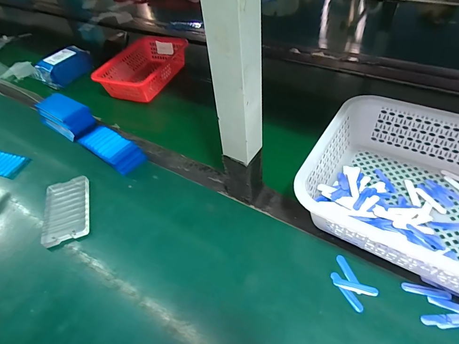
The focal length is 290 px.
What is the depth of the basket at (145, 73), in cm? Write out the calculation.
Opposite edges: (110, 95), (186, 39)
Physical size ≈ 24.5 cm
Size in pixels = √((186 - 110)² + (95 - 39)²) = 94 px
Depth = focal length · physical size / size in pixels = 290 · 24.5 / 94 = 75.6 cm
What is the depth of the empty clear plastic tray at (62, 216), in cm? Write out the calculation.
Opposite edges: (58, 183), (58, 245)
Physical size ≈ 10.3 cm
Size in pixels = 245 - 183 = 62 px
Depth = focal length · physical size / size in pixels = 290 · 10.3 / 62 = 48.2 cm
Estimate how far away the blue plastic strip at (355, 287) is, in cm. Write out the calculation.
Opposite edges: (332, 281), (378, 294)
Physical size ≈ 5.8 cm
Size in pixels = √((378 - 332)² + (294 - 281)²) = 48 px
Depth = focal length · physical size / size in pixels = 290 · 5.8 / 48 = 35.0 cm
